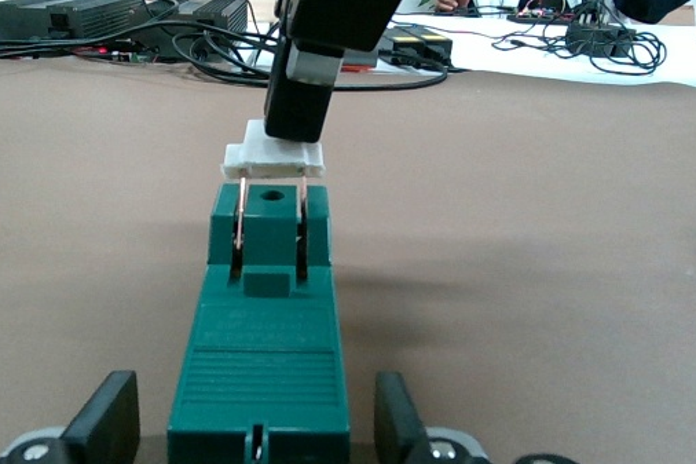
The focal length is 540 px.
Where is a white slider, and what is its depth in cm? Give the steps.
Pixel: (263, 156)
Opposite edges: (225, 150), (320, 147)
Apparent size = √((320 − 225)² + (150 − 147)²) = 95 px
Actual size ≈ 3.8 cm
Distance = focal length × actual size / apparent size = 540 × 3.8 / 95 = 21.6 cm
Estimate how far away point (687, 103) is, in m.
0.53
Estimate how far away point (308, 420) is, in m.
0.12
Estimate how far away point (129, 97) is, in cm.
48.0
